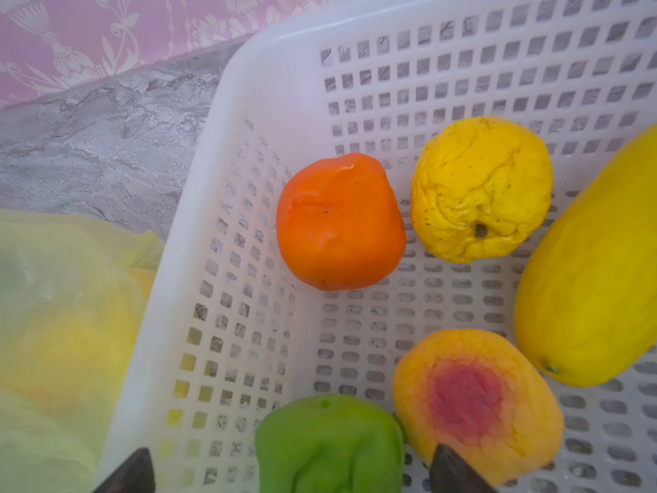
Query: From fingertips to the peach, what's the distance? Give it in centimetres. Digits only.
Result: 7.7
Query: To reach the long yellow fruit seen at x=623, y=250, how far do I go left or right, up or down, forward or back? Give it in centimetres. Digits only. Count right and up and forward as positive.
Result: 13.6, 3.9, 5.8
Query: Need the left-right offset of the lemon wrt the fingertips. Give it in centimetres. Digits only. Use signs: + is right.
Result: 9.1
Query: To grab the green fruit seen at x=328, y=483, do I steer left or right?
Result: right
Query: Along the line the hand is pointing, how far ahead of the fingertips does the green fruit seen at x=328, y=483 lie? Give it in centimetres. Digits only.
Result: 1.2
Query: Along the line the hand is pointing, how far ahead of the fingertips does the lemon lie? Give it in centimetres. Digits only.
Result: 8.9
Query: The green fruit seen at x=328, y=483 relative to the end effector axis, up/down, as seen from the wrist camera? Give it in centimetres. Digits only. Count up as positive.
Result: -2.7
